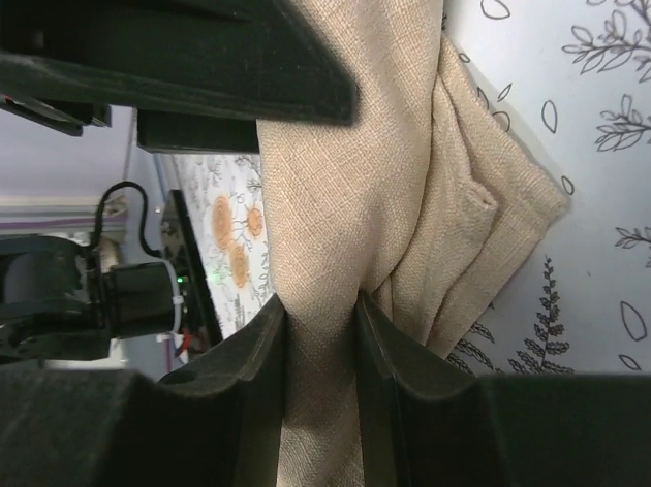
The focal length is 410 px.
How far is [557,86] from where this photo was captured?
0.099 meters

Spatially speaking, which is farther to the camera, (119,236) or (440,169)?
(119,236)

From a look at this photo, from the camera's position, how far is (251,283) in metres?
0.252

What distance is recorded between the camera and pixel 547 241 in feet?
0.336

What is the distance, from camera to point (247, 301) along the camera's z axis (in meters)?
0.260

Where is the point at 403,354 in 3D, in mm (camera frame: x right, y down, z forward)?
(17, 24, 87)

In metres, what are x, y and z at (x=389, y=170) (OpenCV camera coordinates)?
(0.018, -0.021, 0.116)

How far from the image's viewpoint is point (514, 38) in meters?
0.107

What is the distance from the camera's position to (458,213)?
116 millimetres

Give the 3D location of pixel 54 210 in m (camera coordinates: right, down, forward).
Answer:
(-0.407, -0.049, 0.606)

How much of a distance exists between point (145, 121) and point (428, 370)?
0.153 metres

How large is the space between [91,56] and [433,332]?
12.0cm

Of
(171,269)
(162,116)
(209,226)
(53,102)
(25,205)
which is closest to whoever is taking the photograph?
(53,102)

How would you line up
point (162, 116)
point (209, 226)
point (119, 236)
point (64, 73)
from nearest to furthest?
point (64, 73), point (162, 116), point (209, 226), point (119, 236)

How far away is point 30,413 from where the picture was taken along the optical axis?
3.2cm

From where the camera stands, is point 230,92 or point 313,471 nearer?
point 230,92

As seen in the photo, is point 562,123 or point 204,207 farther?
point 204,207

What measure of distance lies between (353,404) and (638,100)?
4.40 inches

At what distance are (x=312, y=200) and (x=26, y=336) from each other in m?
0.247

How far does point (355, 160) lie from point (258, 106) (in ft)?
0.100

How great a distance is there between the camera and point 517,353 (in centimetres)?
11.0

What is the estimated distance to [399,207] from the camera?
12.1cm

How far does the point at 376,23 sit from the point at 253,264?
167 mm
